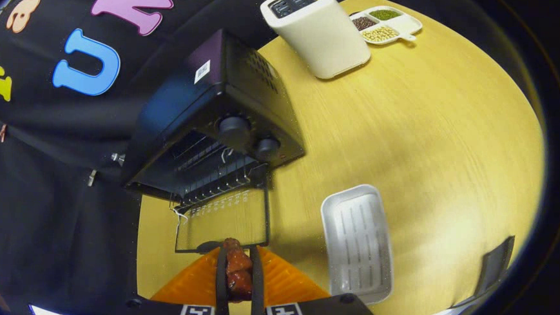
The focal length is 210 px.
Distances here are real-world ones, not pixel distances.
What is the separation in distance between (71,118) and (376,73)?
1.11 m

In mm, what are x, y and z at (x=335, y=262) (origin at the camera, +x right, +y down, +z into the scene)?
(82, 158, 245)

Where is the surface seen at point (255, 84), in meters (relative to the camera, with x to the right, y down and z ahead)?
(-0.029, -0.113, 0.268)

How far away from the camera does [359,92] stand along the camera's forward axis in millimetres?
326

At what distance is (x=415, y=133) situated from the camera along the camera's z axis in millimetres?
248

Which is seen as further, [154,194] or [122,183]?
[154,194]

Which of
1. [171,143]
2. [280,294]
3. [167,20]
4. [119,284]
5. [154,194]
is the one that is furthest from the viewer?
[119,284]

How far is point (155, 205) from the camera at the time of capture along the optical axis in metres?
0.62

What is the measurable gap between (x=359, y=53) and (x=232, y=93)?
9.38 inches

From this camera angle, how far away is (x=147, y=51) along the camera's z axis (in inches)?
21.35

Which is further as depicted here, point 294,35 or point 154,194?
point 154,194

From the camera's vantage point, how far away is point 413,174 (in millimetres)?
233

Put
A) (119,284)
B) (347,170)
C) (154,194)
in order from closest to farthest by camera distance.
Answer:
1. (347,170)
2. (154,194)
3. (119,284)

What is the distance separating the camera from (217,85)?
204 millimetres

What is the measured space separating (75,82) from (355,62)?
0.95 metres

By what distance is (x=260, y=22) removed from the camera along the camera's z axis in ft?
1.86

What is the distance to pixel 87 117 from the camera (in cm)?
62.3

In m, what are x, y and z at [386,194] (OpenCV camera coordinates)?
(0.142, 0.053, 0.246)

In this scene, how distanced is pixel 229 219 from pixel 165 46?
67.0 cm

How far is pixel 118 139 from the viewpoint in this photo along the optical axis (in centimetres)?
77.7

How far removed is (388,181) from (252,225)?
0.23 m

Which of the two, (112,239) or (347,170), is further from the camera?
(112,239)

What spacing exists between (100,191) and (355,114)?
1.25 m
